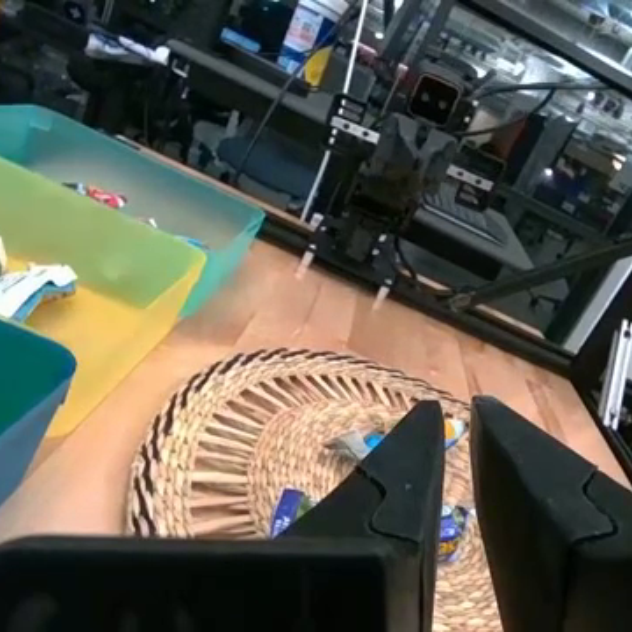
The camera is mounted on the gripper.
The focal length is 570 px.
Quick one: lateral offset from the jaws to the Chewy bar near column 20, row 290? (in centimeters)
23.4 centimeters left
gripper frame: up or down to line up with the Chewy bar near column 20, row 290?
down
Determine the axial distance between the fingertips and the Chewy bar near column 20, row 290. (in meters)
0.229 meters
